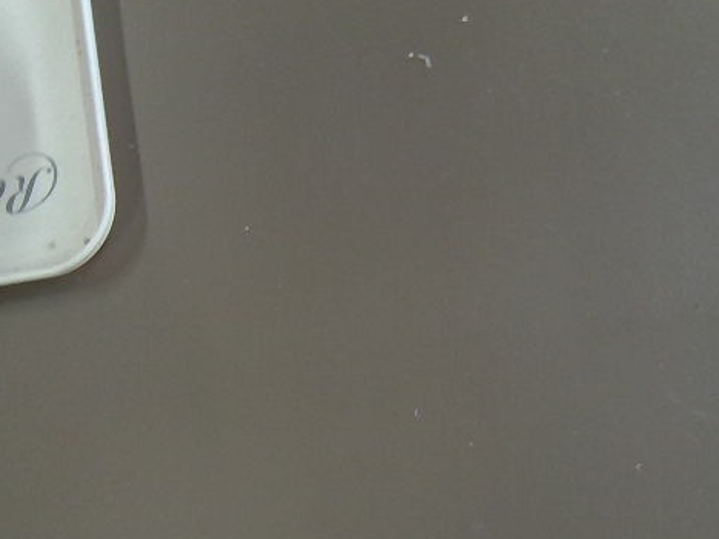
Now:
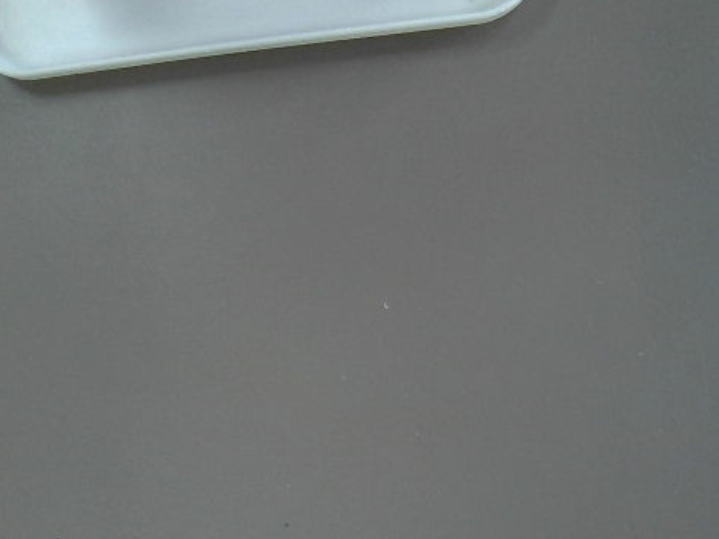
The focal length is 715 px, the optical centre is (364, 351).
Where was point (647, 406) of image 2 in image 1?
out of view
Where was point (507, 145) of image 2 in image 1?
[99, 408]
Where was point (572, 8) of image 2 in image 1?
[161, 249]
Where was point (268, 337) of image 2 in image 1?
out of view
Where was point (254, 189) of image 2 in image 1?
out of view
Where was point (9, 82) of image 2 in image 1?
out of view
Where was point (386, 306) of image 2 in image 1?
out of view
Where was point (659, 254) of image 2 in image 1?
[268, 525]
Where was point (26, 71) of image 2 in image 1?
out of view
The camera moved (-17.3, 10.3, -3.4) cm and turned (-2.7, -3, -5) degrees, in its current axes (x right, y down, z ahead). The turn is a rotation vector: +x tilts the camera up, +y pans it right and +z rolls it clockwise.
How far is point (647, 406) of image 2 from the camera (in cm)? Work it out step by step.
Same point in image 1: out of view, so can't triangulate
Estimated depth ≈ 34.2 cm
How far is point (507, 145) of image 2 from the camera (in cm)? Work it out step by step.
Same point in image 1: (99, 408)
Lens distortion: small
Without the rotation = (99, 408) rotated by (2.7, 3, 5) degrees = (139, 352)
Shift in x = 139 - 507 = -368 px
Pixels from centre = 139 - 364 = -225 px
Depth = (focal length * move right - pixels from centre * move ahead) / shift = (715 * (-17.3) - (-225) * (-3.4)) / (-368) = (-12369.5 - 765) / (-368) = -13134.5 / (-368) = 35.7 cm
